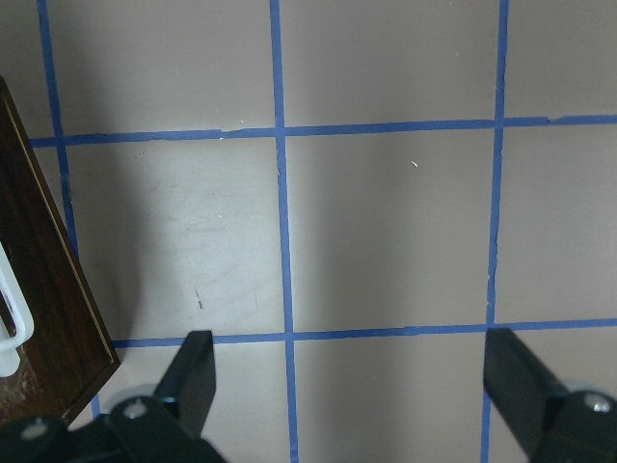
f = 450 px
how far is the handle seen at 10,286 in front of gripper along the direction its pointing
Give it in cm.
17 cm
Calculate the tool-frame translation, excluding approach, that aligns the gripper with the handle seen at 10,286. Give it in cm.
25 cm to the left, 4 cm down
